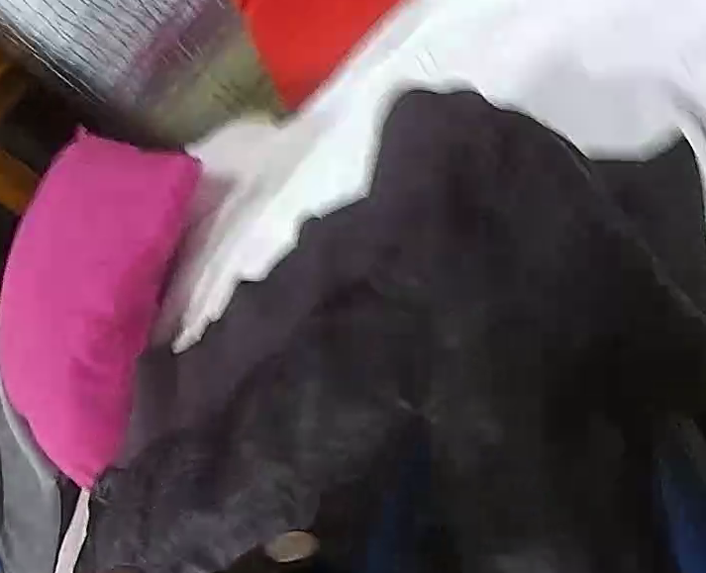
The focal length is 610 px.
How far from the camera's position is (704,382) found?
141mm

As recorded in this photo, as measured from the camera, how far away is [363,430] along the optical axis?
206 millimetres

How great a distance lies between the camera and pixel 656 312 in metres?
0.157

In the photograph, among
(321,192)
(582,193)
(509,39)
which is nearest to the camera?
(582,193)

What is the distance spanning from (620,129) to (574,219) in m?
0.099

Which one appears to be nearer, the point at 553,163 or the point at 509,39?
the point at 553,163

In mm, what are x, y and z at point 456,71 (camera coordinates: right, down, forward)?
(72, -159, 428)

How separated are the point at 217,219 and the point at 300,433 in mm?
458

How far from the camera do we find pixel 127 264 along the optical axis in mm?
584

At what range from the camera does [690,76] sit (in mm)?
236

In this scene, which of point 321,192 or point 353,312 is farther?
point 321,192

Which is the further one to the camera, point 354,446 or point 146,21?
point 146,21

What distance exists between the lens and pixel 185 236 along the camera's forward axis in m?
0.660

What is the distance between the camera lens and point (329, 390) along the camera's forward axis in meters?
0.226

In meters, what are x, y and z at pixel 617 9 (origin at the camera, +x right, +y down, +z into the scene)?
(0.149, -0.168, 0.311)

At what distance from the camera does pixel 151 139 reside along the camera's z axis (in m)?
1.146

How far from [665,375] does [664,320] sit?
18 mm

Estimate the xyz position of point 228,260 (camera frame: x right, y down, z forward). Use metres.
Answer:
(-0.126, -0.024, 0.599)

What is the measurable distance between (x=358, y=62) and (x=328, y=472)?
1.644 feet

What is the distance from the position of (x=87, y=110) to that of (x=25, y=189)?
206 mm

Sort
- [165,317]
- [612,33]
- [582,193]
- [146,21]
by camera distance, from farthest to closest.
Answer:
[146,21]
[165,317]
[612,33]
[582,193]

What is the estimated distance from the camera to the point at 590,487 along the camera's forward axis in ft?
0.434

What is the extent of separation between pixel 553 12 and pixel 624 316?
0.290 m
